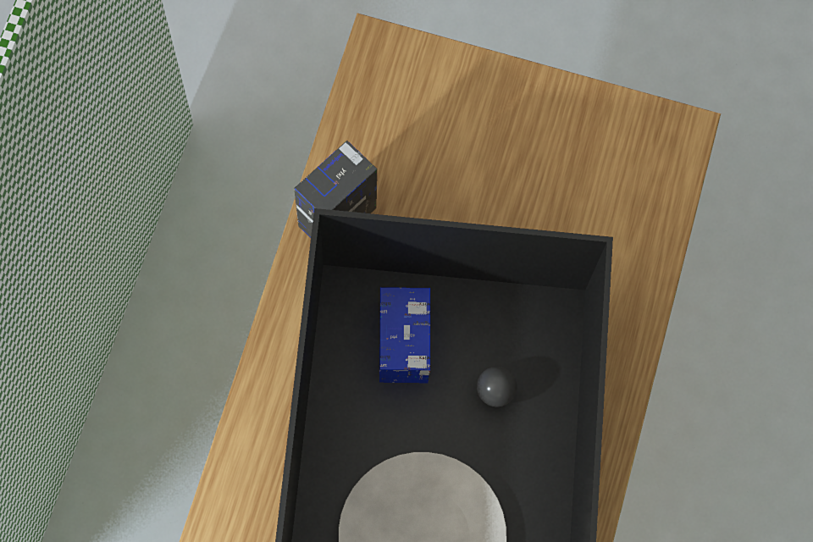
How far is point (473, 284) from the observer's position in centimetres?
233.2

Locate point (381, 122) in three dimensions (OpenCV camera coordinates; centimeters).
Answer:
(-3.8, -22.4, 241.0)

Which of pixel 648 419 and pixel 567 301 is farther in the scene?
pixel 648 419

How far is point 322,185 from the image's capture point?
2.205 meters

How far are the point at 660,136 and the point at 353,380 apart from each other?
597 millimetres

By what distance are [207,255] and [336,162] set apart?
90.4cm

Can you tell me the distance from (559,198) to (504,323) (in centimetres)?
21.4

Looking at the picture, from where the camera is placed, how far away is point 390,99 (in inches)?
95.34

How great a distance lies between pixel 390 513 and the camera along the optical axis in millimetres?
2222

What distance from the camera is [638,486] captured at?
2950mm

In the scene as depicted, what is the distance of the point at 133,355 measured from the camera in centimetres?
300.2

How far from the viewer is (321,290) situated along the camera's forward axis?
7.620 ft

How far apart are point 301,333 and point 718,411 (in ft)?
3.883

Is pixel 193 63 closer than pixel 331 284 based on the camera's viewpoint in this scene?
No

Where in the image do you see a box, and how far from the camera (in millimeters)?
(337, 186), 2205 millimeters

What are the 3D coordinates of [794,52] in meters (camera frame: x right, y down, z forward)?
(0.785, -0.442, 3.231)

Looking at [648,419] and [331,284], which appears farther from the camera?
[648,419]

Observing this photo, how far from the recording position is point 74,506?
2912 millimetres
